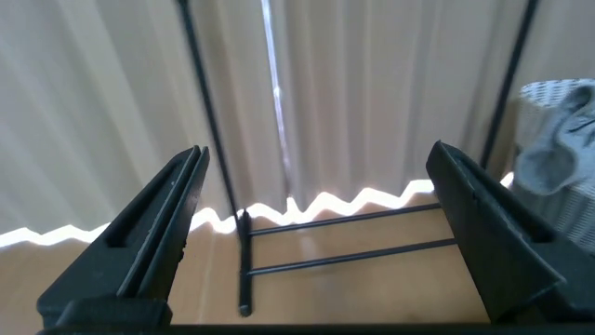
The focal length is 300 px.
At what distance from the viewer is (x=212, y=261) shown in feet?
3.30

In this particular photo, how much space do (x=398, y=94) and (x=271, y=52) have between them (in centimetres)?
39.9

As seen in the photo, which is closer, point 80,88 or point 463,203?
point 463,203

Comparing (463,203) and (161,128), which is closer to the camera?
(463,203)

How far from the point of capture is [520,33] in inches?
26.50

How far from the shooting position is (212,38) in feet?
2.63

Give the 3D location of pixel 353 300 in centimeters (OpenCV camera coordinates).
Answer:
(17.0, 38.5, 85.2)

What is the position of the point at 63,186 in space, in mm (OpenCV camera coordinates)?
(-790, 76, 1028)

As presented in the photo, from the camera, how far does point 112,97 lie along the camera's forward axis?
0.87 m

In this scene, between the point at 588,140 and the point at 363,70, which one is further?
the point at 363,70

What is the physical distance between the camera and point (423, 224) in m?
1.03

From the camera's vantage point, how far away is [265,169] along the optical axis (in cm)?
103.3

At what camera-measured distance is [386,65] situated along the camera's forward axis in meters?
0.86

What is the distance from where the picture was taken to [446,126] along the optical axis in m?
1.01

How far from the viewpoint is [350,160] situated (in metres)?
1.02

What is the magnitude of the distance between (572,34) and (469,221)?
1.06 m

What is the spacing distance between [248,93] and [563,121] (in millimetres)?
742

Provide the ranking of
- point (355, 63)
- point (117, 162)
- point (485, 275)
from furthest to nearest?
1. point (117, 162)
2. point (355, 63)
3. point (485, 275)

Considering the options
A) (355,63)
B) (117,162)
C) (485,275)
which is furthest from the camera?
(117,162)

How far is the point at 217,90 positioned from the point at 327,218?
0.58m

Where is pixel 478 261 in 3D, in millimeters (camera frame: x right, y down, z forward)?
(84, 44, 136)

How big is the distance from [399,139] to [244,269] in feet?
2.12

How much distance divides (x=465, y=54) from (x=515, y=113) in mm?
257
